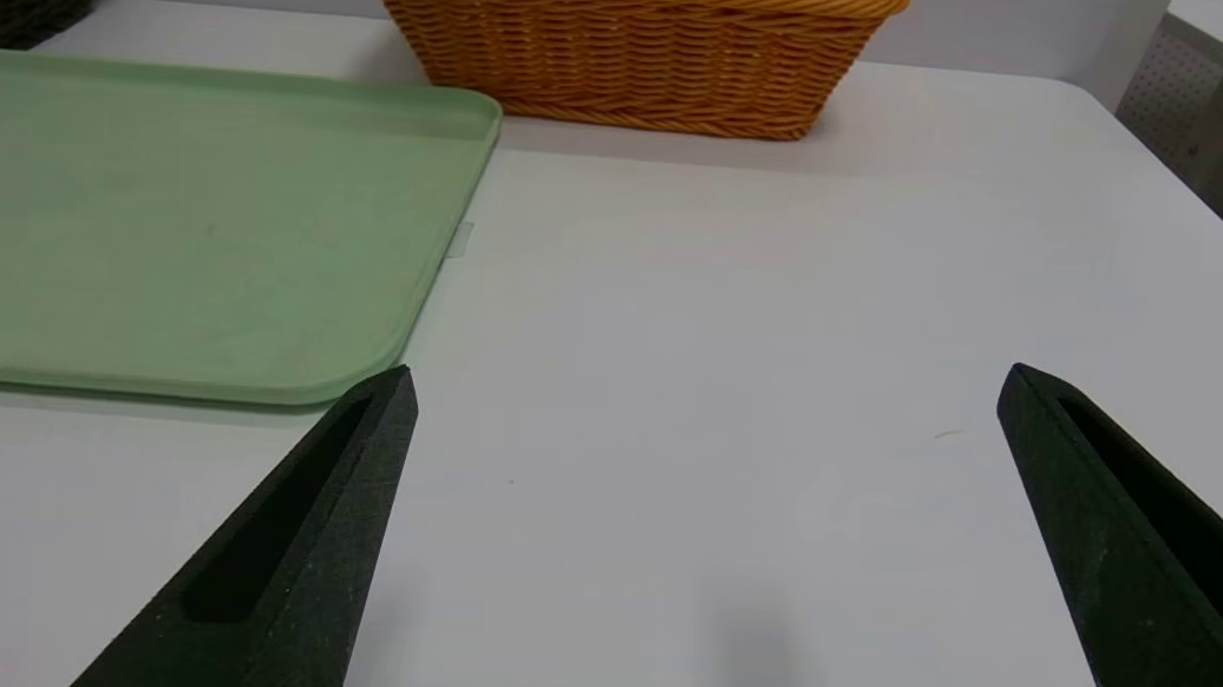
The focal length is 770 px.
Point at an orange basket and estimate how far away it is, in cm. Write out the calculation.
Location: (719, 65)
Endpoints: (424, 66), (849, 66)
Size in pixels = 849 - 424 = 425 px
Real size ~ 23.5 cm
Distance = focal length * real size / size in pixels = 770 * 23.5 / 425 = 42.6 cm
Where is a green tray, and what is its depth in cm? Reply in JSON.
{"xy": [168, 227], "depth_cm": 33.5}
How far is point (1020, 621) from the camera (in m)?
0.22
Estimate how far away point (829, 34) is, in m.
0.39
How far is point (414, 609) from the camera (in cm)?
20.7
